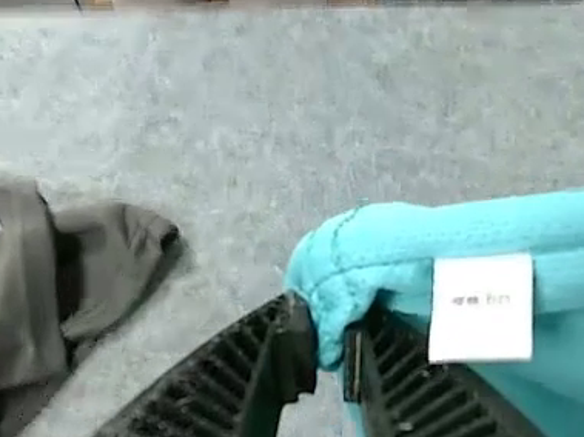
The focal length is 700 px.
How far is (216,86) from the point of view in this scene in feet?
1.498

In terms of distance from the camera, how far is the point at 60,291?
0.371m

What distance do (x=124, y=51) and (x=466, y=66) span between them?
0.758 ft

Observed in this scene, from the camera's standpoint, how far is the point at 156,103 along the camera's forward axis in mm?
457

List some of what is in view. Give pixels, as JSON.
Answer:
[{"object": "white label", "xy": [483, 306]}]

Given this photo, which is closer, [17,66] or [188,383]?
[188,383]

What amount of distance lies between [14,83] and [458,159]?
299 mm

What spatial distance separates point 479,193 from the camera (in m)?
0.386

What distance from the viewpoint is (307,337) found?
12.1 cm

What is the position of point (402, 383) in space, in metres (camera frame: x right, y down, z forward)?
(0.016, 0.024, 0.102)

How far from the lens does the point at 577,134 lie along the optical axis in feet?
1.299

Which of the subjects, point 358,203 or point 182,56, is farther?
point 182,56

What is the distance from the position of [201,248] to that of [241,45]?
0.517ft

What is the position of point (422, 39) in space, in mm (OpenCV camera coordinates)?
(86, -118, 453)

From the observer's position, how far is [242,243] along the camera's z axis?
390 millimetres

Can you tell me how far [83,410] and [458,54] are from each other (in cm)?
30.0

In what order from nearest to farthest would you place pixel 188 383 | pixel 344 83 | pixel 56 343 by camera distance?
pixel 188 383 → pixel 56 343 → pixel 344 83

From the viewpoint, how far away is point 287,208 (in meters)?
0.398
